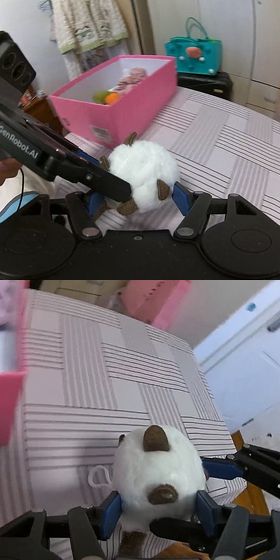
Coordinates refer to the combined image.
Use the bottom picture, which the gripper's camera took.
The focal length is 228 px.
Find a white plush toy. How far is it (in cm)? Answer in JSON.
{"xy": [159, 473], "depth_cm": 14.7}
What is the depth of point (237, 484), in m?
0.412
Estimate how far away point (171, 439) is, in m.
0.168
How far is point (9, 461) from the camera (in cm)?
18.6
